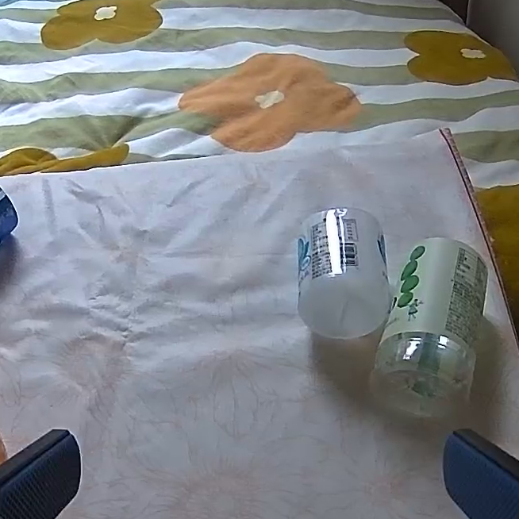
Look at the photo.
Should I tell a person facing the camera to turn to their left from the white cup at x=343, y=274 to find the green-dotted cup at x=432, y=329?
yes
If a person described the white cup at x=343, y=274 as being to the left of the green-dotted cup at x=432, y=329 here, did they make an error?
no
